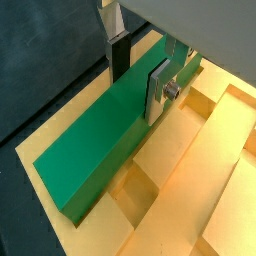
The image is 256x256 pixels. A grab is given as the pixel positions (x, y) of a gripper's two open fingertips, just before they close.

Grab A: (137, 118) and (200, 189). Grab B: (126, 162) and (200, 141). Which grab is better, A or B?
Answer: A

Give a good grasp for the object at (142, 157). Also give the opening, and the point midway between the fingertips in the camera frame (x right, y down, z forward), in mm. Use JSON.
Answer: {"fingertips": [[146, 127], [191, 170]], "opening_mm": 57, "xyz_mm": [44, 14, 162]}

